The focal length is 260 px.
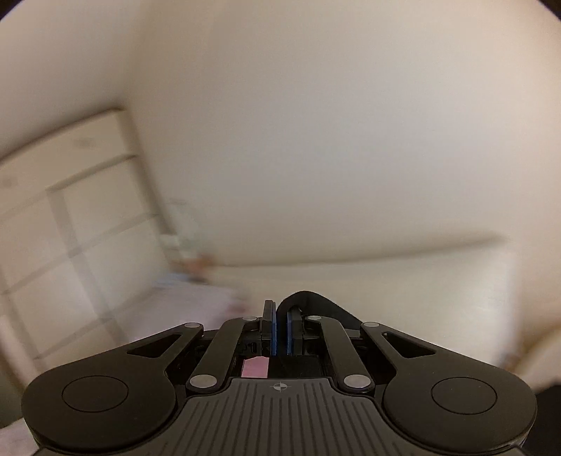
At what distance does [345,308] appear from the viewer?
0.64m

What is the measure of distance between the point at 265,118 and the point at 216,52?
13.35 inches

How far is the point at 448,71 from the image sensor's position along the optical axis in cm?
36.1

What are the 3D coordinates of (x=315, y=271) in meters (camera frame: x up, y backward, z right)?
(-0.077, -0.801, 0.108)

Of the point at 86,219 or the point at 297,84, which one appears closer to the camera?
the point at 297,84

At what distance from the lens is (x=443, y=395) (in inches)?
1.85

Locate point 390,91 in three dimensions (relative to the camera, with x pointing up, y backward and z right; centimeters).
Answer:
(34.4, -47.5, 24.3)

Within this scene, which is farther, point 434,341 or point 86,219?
point 86,219

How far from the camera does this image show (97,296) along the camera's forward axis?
1777mm

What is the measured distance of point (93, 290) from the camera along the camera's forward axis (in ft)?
5.80

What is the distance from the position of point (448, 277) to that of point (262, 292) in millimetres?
667

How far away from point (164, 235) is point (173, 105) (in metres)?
1.36

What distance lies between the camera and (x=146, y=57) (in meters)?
1.03

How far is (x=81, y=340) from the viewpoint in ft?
5.34

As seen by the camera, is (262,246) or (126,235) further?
(126,235)

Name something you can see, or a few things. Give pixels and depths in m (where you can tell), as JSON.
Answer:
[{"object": "garment", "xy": [315, 301]}, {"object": "pale panelled wardrobe", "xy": [70, 218], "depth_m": 1.698}]

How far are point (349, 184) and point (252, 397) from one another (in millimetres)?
692

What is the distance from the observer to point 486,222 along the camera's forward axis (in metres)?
0.45
